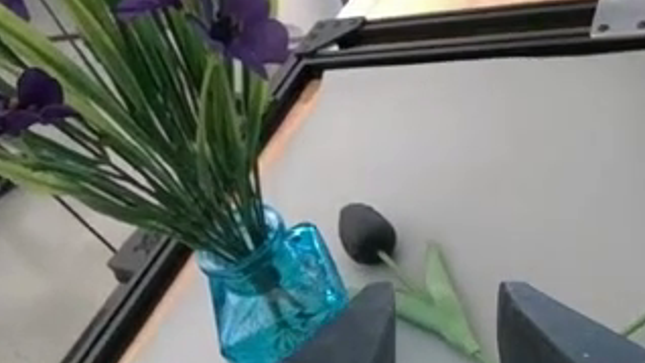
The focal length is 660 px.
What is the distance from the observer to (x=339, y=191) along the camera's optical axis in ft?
1.70

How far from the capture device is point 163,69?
23.1 cm

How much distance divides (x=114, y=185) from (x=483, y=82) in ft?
1.21

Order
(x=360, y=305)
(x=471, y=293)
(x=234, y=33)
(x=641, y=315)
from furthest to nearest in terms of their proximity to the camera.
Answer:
1. (x=471, y=293)
2. (x=641, y=315)
3. (x=234, y=33)
4. (x=360, y=305)

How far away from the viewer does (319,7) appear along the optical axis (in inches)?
98.33

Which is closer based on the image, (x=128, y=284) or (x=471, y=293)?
(x=471, y=293)

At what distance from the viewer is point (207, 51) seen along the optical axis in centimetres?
22.2

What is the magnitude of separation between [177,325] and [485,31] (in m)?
0.37

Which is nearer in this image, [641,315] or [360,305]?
[360,305]

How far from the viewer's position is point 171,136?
0.25 metres

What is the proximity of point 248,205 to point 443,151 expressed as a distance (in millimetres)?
239

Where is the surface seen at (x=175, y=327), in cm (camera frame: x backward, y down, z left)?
(-48.0, 10.5, 10.5)

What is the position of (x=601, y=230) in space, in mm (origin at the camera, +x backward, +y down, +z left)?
(-389, 30, -172)

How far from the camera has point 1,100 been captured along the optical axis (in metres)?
0.19

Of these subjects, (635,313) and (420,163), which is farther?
(420,163)

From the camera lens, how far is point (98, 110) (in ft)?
0.75

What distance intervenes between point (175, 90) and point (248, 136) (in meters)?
0.05

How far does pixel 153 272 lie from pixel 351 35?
316 millimetres

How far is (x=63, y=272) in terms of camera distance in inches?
84.84

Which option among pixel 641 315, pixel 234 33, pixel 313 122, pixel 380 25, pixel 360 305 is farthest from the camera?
pixel 380 25

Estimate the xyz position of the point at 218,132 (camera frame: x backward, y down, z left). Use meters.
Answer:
(-0.258, -0.018, 0.039)

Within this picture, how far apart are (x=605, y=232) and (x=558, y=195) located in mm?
45

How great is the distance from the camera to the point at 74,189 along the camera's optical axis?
231mm
